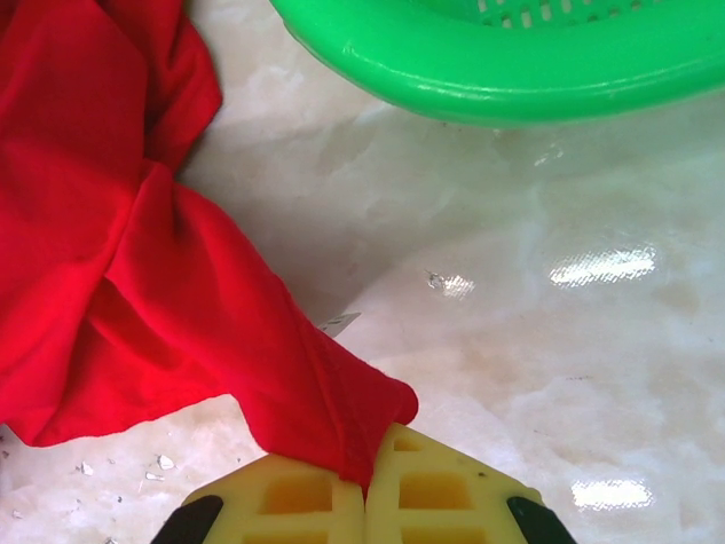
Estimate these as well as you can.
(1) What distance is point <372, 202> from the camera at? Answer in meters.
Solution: About 0.178 meters from the camera.
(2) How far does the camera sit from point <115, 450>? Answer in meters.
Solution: Somewhere near 0.214 meters.
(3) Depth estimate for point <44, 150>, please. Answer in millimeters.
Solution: Maybe 146 millimeters.
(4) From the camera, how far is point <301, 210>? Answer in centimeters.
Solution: 18.7 centimeters or so.
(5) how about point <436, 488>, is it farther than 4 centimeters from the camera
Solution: yes
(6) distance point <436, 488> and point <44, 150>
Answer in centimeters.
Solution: Around 15.6 centimeters, point to point.
